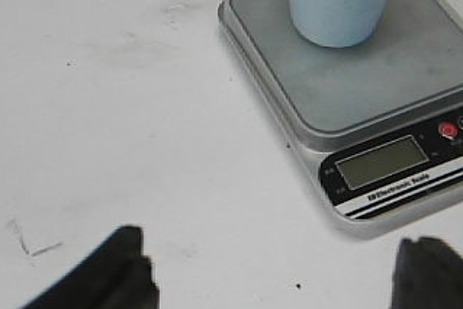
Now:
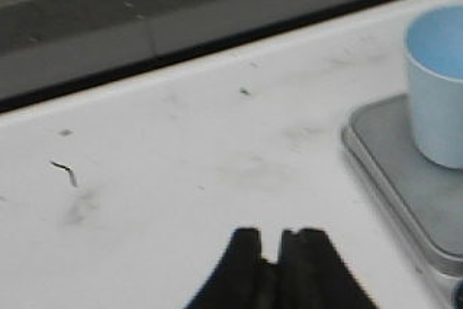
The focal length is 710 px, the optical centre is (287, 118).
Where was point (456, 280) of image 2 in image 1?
[322, 155]
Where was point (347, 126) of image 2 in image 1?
[225, 3]
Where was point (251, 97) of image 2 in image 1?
out of view
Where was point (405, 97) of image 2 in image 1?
out of view
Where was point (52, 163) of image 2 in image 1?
out of view
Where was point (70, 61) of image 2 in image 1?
out of view
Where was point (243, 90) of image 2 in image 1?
out of view
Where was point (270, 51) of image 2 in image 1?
out of view
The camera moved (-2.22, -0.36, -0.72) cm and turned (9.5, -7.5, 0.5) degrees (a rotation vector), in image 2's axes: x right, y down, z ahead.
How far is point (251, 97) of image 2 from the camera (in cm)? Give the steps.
Same point in image 1: out of view, so can't triangulate
Depth by eye ≈ 58.4 cm
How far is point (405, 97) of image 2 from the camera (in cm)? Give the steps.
Same point in image 1: out of view, so can't triangulate
Depth by eye ≈ 51.4 cm
